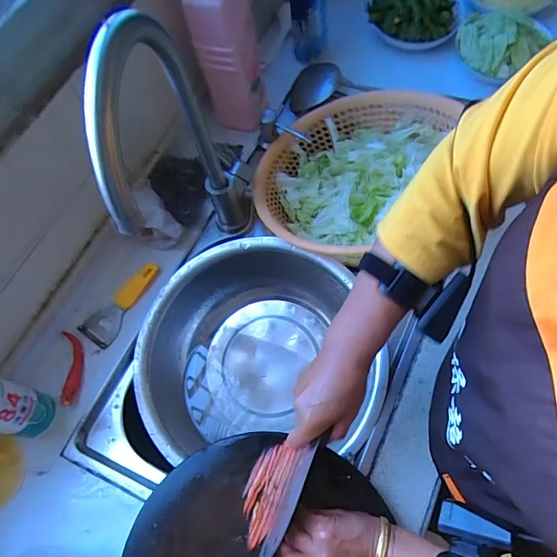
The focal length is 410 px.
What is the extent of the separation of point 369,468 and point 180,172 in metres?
0.53

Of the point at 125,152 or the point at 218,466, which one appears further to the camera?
the point at 125,152

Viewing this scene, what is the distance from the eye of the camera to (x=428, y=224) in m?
0.37

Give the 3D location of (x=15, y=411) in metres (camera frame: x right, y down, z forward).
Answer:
(-0.311, 0.161, 0.497)

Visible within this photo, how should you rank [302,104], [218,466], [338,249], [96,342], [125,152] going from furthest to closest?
[302,104], [125,152], [96,342], [338,249], [218,466]

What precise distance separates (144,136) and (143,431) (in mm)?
458

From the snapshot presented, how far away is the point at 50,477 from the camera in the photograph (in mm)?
547

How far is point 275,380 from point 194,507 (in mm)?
233

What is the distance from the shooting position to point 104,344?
0.63 meters

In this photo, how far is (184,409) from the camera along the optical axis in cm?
64.6

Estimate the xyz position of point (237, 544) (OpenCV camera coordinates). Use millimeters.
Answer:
(-48, 314, 456)

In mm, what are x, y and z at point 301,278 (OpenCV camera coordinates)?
(38, 4, 657)

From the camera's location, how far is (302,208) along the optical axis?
2.329ft

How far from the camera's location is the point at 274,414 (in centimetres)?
64.6

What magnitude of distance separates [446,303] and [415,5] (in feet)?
2.12

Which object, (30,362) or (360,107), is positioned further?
(360,107)

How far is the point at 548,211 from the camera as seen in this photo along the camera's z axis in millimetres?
244

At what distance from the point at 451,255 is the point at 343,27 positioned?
0.65 metres

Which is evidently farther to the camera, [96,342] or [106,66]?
[96,342]

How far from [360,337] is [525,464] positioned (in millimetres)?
194

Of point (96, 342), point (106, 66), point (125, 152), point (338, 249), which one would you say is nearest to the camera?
point (106, 66)

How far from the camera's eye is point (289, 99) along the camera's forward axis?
0.82 meters

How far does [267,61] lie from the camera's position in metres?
0.84
